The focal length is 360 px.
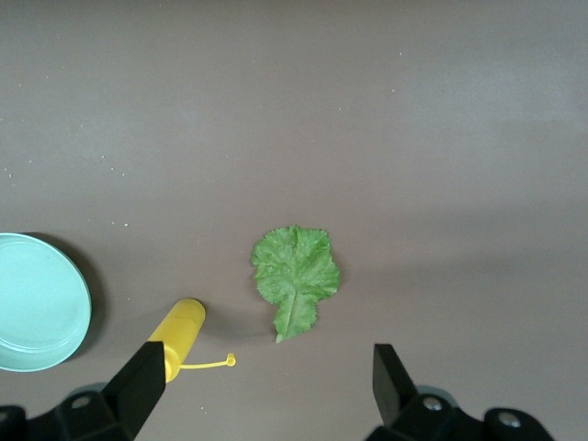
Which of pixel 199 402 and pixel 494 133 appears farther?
pixel 199 402

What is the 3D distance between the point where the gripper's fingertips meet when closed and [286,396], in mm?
423

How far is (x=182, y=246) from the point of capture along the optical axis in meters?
0.49

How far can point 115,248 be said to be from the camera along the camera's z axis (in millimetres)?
492

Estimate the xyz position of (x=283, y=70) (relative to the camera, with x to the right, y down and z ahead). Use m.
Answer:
(-0.017, -0.196, 0.456)

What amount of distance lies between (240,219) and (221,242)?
4.2 cm

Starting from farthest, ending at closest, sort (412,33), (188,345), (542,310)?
(542,310) > (412,33) > (188,345)

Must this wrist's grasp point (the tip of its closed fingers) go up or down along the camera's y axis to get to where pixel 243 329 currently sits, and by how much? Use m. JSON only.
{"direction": "down", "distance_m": 0.096}

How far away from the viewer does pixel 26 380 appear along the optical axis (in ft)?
1.72

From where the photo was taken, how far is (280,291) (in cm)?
49.3

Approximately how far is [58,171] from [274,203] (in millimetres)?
294

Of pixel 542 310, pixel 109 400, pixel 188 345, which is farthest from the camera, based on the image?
pixel 542 310

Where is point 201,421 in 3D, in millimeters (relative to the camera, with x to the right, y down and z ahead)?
(-145, 305, 539)

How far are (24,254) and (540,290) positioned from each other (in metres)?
0.73

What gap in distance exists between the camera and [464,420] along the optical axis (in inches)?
4.07

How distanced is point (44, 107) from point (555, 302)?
75.8cm

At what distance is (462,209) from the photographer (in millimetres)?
489

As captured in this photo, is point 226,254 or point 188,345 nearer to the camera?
point 188,345

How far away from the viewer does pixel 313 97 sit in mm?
463

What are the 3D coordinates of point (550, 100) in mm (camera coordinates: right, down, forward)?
(337, -161, 467)

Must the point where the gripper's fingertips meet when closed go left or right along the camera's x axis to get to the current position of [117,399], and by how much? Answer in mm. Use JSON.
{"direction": "left", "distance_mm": 46}

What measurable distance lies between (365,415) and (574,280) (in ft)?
1.20

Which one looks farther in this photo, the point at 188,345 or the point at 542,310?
the point at 542,310

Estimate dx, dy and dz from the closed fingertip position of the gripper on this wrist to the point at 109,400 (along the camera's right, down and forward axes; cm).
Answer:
(-4.9, -0.3, -5.2)

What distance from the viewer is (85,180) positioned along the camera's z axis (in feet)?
1.56

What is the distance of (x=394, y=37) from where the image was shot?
0.45 m

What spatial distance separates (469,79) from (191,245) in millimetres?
434
